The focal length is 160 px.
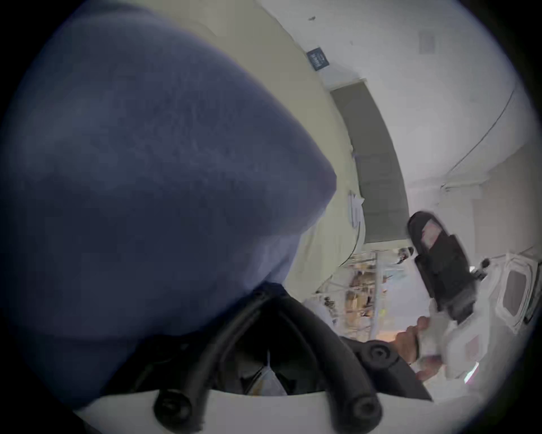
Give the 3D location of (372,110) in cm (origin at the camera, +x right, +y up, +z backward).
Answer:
(65.4, 68.8, -74.4)

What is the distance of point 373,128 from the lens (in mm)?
746

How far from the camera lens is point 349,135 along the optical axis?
2.704ft

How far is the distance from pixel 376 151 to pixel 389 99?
89.7 centimetres

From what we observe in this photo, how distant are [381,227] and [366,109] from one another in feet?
2.475

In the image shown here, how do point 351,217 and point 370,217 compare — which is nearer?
point 351,217

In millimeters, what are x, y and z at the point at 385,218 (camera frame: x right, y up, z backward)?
(608, -6, -713)

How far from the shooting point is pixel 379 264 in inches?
31.81

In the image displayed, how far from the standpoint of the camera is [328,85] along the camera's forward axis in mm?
909

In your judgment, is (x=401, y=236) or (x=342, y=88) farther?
(x=342, y=88)

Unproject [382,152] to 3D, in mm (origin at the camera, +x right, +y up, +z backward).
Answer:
(638, 373, -722)

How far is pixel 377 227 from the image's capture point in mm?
733

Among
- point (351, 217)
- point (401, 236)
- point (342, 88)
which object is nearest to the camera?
point (351, 217)

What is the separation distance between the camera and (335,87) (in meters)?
0.882

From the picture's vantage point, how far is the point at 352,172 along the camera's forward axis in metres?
0.677

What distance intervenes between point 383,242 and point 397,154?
1.680 ft

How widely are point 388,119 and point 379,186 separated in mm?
1236

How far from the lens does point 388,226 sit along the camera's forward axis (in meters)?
0.702

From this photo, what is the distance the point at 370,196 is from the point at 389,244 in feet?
0.990

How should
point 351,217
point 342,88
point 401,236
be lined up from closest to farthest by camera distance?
1. point 351,217
2. point 401,236
3. point 342,88

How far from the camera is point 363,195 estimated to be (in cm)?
77.7

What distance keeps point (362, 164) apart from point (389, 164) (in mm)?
162
